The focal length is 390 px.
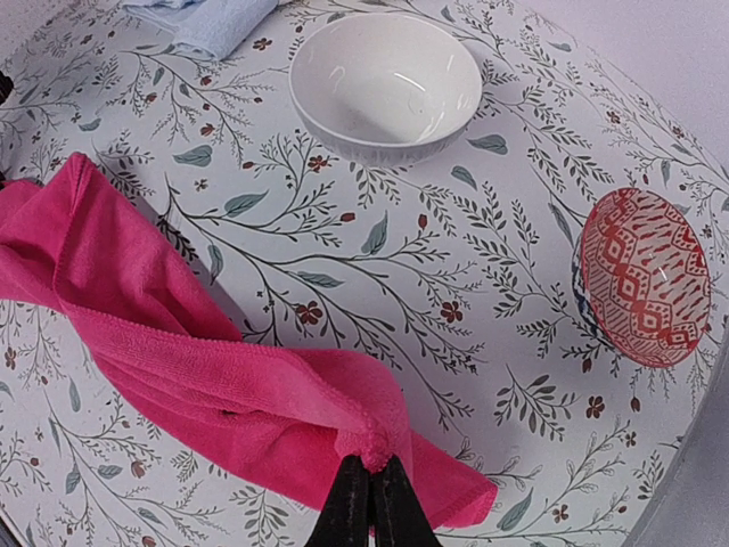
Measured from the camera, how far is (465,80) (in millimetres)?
224

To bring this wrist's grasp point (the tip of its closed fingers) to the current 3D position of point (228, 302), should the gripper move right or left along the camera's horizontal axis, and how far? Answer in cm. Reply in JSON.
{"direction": "left", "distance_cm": 9.1}

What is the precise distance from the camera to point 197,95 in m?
0.283

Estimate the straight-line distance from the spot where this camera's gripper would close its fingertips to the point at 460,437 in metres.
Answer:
0.152

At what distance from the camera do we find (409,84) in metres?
0.254

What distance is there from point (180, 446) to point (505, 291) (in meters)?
0.238

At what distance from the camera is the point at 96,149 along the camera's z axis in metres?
0.270

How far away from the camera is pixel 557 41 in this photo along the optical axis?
1.026 feet

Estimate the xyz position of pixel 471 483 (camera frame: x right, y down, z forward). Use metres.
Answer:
(0.060, 0.121, 0.194)

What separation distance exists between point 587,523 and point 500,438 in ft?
0.343

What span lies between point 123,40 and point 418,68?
31.6 cm

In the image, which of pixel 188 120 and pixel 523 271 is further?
pixel 188 120

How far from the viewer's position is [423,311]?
24.3 cm

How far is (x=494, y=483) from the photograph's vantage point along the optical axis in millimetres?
216

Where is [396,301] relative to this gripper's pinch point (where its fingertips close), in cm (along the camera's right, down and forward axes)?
(1.8, -3.3, 15.1)

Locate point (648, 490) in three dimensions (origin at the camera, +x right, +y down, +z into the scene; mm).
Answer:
(217, 169, 211)

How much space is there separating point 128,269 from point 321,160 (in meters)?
0.154

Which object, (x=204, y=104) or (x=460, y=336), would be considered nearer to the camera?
(x=460, y=336)

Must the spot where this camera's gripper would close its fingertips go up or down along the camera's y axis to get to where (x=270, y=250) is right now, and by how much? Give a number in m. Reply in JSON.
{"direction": "up", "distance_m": 0.066}

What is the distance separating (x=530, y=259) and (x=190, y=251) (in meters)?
0.235

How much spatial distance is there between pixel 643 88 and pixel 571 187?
186mm

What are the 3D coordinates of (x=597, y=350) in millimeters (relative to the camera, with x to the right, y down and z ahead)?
(164, 56, 238)

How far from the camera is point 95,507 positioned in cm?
19.9

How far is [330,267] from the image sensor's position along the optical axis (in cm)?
24.9

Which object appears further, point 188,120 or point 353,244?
point 188,120
